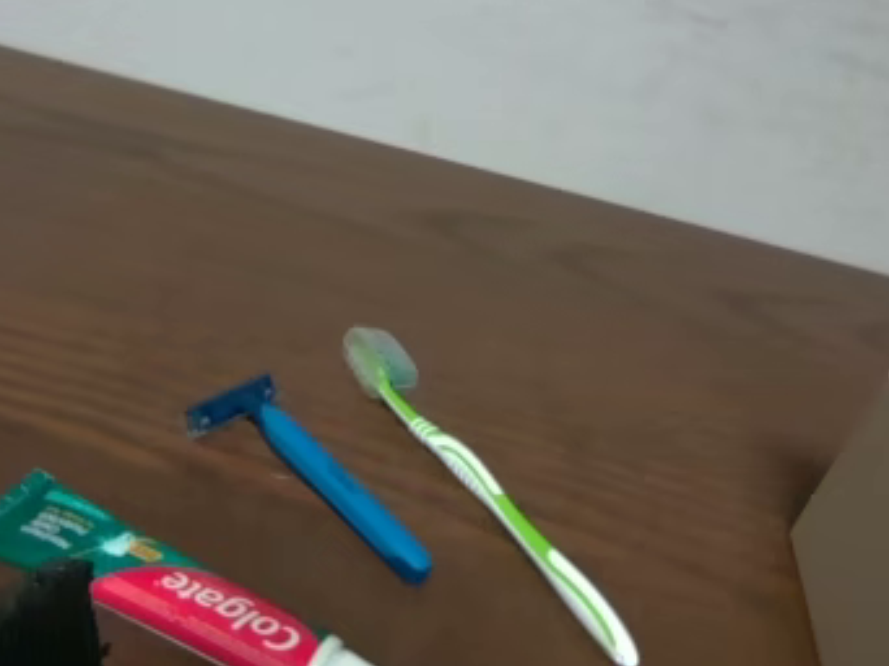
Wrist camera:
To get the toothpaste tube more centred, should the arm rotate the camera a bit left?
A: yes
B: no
A
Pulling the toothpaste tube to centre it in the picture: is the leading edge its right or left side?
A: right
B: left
A
